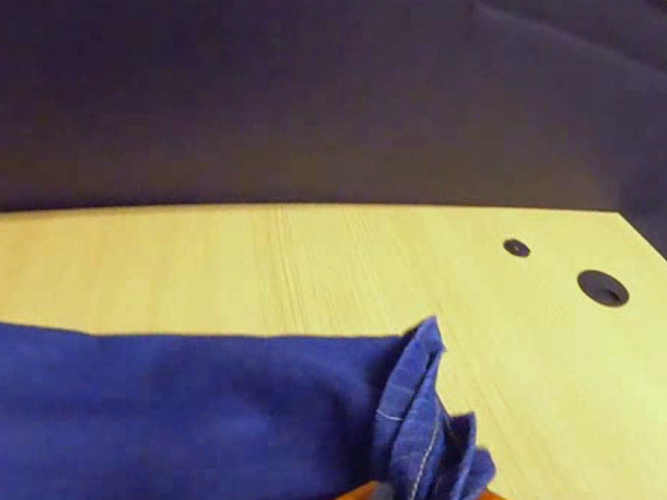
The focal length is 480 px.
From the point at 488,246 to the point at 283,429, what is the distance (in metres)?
0.207

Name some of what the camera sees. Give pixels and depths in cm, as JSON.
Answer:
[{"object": "blue jeans", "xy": [108, 460], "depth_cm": 14.0}]

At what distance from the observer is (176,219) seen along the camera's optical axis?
28.3 cm

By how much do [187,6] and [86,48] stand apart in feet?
0.174

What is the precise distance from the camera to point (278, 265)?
0.263m

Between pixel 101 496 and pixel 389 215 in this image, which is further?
pixel 389 215

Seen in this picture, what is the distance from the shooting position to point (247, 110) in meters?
0.238

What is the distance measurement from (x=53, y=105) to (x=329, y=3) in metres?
0.148

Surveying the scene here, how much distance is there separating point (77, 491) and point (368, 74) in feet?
0.800

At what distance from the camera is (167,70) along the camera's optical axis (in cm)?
20.6

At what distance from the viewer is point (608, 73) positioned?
0.241 m

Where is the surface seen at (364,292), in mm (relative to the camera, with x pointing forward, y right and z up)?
(253, 16, -26)

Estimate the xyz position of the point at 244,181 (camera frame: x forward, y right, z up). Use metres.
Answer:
(0.279, -0.054, 0.047)

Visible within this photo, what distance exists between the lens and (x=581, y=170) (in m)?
0.319

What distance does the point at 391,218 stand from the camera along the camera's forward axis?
0.318 m

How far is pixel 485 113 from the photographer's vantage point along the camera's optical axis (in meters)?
0.263

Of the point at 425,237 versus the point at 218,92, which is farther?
the point at 425,237

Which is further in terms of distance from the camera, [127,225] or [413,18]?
[127,225]
